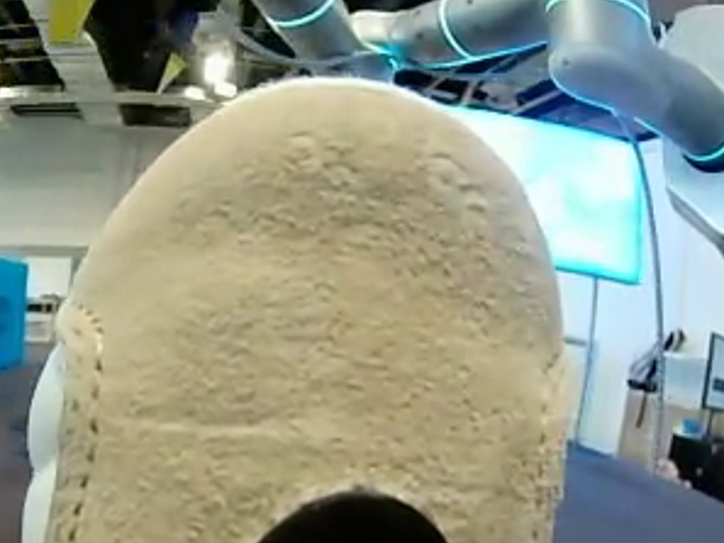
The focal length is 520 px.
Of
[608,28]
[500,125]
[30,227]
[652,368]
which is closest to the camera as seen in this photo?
[608,28]

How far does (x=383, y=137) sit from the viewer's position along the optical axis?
0.056 m

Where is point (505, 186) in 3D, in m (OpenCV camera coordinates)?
(0.018, -0.011, 0.061)

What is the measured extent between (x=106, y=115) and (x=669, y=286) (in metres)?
6.359

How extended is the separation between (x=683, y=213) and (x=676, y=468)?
6.407ft

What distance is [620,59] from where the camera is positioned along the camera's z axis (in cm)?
45.2

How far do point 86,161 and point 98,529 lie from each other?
6.938 metres

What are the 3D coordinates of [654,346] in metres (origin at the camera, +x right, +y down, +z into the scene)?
(1.800, 0.332, 2.772)

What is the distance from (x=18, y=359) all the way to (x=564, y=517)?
0.646 meters

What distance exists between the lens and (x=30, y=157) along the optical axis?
18.308 feet

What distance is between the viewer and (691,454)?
2005 millimetres

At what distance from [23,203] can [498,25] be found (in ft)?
21.583

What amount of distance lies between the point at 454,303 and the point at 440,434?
0.047ft

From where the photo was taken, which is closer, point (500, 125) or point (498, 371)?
point (498, 371)

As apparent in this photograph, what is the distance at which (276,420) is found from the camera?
4.8 centimetres

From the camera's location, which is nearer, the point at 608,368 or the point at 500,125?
the point at 500,125

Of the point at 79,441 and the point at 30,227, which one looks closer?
the point at 79,441

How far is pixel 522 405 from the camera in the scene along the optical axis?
0.182ft

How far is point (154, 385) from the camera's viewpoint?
1.85 inches

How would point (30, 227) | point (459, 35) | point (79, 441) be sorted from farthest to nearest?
point (30, 227), point (459, 35), point (79, 441)

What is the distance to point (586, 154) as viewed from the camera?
6.690ft

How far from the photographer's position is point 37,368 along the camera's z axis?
53.1 cm

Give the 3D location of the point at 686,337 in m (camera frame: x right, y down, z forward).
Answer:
(2.036, 0.255, 2.748)
